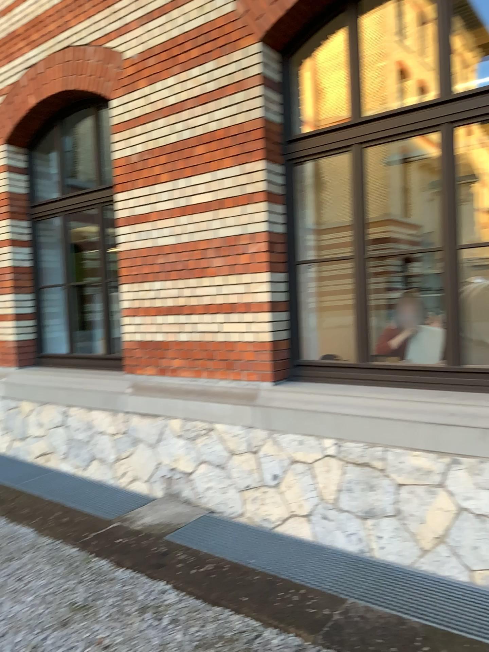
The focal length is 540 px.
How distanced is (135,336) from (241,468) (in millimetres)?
1516

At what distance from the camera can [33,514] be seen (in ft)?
12.8

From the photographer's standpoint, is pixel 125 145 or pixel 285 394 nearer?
pixel 285 394

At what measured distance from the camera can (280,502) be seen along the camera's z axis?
144 inches

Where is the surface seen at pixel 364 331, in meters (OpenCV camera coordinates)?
(0.81, 0.08, 3.63)

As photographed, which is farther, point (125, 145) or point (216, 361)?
point (125, 145)

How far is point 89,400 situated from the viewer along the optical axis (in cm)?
486

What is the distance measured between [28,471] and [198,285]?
7.62ft

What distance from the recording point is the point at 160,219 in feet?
14.3

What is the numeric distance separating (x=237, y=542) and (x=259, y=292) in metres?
1.66

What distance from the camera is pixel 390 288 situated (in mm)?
4023

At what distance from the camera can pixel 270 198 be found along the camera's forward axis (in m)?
3.77

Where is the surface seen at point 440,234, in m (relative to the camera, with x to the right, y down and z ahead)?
(1.21, -0.52, 3.31)

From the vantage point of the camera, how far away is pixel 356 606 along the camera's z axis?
2.69 metres

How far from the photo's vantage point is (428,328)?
12.6ft

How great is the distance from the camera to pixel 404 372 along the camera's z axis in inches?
140

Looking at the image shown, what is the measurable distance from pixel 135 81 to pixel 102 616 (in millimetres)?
3916

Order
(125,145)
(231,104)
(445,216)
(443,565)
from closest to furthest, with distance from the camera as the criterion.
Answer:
1. (443,565)
2. (445,216)
3. (231,104)
4. (125,145)

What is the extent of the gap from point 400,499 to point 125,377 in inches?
98.8

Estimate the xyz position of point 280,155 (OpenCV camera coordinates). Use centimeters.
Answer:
(26, -117, 385)

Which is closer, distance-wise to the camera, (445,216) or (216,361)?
(445,216)

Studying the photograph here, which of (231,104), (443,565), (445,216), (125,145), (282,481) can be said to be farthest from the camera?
(125,145)

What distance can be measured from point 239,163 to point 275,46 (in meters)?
0.86
